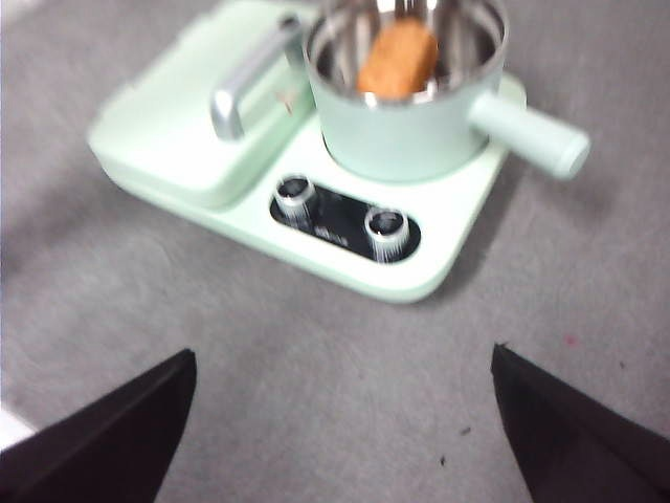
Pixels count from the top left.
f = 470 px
**Question:** Where along the depth axis is the potato located at (397, 60), counting from the camera?
**Answer:** I'd estimate 361 mm.

**Question:** From the viewpoint of this shot, is the surface at (341, 293) under 700 mm away?
**Answer:** Yep.

**Question:** Say the depth of the surface at (456, 344).
**Answer:** Approximately 371 mm.

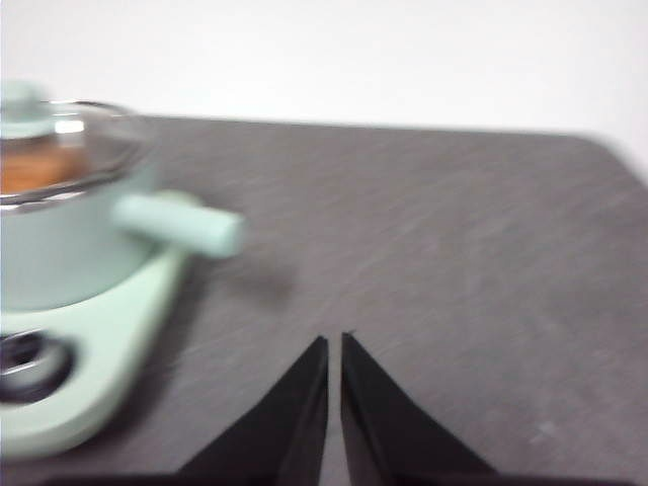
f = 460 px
**Question:** Where along the depth axis is the surface at (569, 200), counting from the camera?
**Answer:** I'd estimate 605 mm.

**Question:** From the viewpoint of this shot, is the steamer located at (61, 243) under 100 mm away?
**Answer:** Nope.

**Question:** Say the depth of the orange-brown potato located at (41, 167).
**Answer:** Approximately 322 mm.

